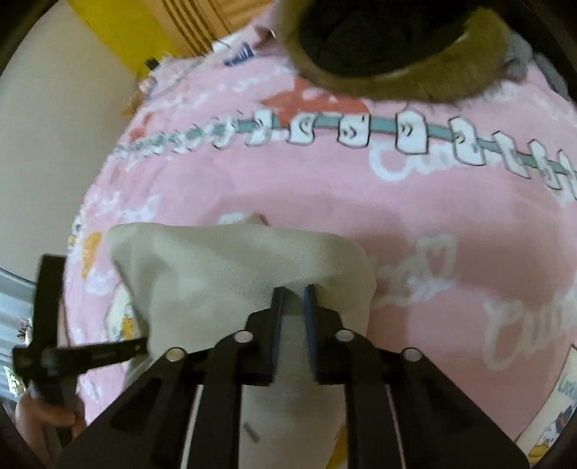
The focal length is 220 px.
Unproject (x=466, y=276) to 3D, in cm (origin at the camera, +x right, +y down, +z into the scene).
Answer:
(12.5, 2.7, 12.1)

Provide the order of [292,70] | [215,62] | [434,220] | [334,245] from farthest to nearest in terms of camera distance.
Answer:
[215,62]
[292,70]
[434,220]
[334,245]

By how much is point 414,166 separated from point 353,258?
0.396 feet

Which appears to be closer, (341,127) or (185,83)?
(341,127)

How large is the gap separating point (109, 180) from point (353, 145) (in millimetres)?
628

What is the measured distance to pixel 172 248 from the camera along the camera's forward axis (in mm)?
149

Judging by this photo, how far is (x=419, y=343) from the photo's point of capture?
0.395 ft

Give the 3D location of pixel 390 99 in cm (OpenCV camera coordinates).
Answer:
(12.2, -17.3, 21.5)

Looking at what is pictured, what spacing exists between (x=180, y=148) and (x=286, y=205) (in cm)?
26.7

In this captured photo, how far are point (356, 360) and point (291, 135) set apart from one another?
24.5 cm

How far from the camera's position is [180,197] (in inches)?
11.26

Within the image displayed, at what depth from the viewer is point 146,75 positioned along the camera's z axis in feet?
2.374

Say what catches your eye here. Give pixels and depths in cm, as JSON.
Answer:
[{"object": "garment", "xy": [216, 267], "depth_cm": 13.4}]

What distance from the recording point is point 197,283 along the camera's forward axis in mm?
143

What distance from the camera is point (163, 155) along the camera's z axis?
359 mm

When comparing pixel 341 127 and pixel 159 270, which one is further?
pixel 341 127

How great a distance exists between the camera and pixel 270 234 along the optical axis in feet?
0.439

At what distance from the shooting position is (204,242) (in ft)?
0.469
